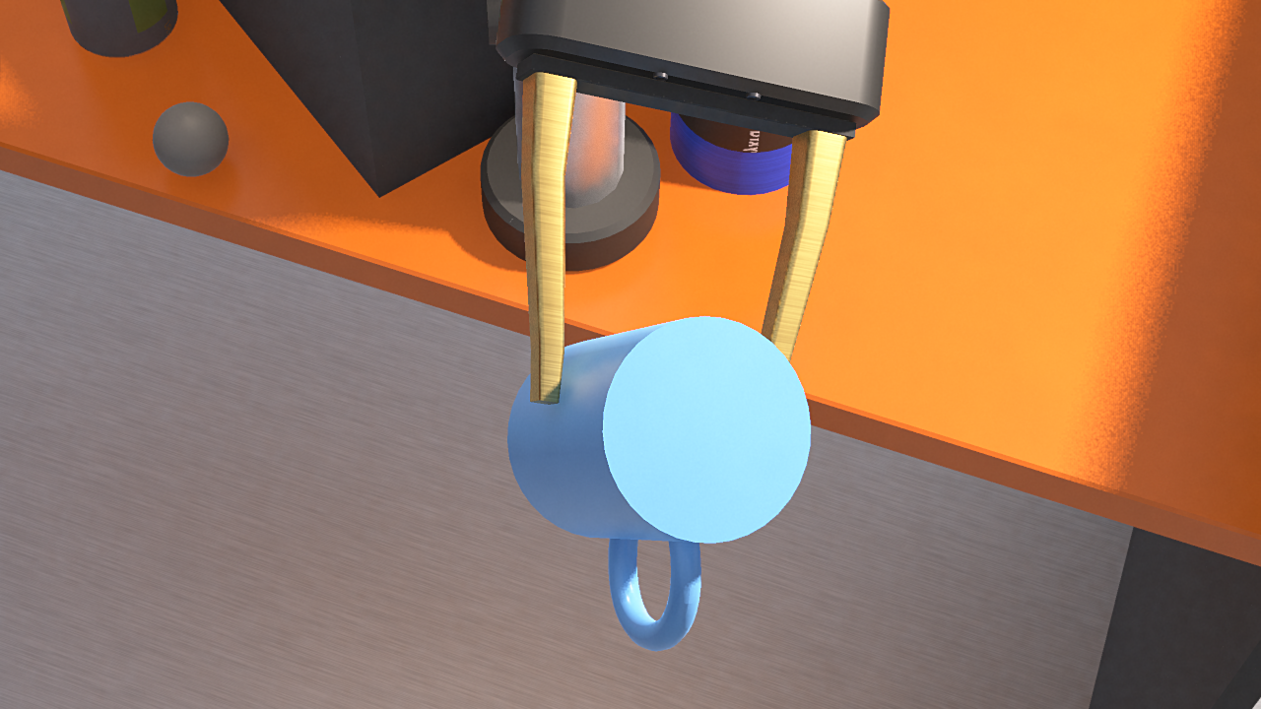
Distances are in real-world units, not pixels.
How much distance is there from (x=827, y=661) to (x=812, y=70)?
1226mm

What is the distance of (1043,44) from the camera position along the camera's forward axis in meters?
1.206

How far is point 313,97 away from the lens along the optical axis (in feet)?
3.748

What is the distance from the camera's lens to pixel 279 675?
5.916 feet

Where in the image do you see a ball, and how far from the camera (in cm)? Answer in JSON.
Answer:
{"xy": [190, 139], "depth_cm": 110.5}

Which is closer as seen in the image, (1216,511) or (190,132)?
(1216,511)

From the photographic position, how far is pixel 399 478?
1915 mm

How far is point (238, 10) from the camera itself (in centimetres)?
118.4

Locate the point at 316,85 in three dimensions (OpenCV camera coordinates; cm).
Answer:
(-18.0, -15.4, 112.3)

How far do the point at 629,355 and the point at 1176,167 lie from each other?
2.141ft

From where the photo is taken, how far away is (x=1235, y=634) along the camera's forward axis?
1.173 meters

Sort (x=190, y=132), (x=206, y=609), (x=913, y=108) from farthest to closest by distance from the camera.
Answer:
1. (x=206, y=609)
2. (x=913, y=108)
3. (x=190, y=132)

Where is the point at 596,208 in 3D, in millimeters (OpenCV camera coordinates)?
(-19, -81, 1089)

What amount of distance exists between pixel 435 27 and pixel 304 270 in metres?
1.025

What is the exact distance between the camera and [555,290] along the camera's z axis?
0.638 metres

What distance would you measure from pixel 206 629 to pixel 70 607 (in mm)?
131

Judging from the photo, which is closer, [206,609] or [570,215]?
[570,215]

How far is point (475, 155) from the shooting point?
3.777 ft
